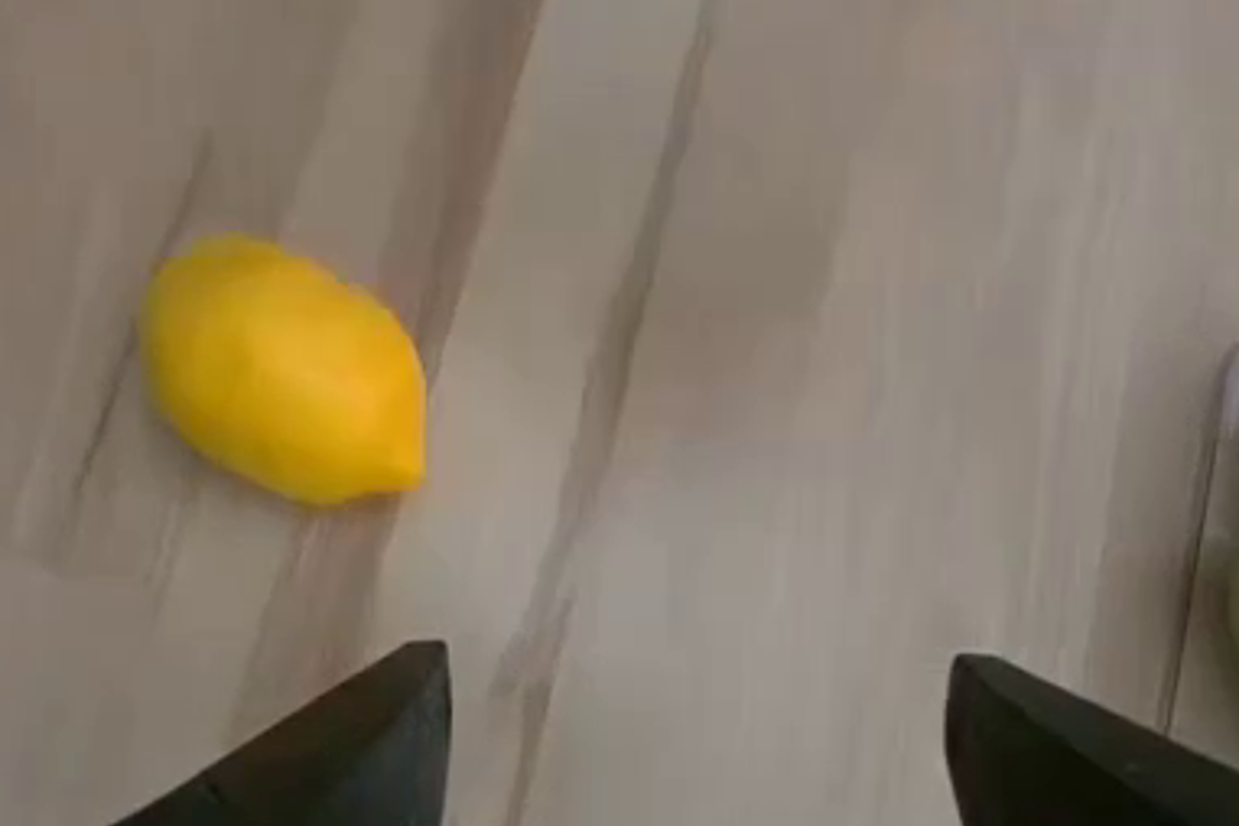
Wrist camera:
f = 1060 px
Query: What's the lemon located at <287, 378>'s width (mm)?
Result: 64 mm
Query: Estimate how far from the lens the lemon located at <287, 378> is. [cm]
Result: 21.5 cm
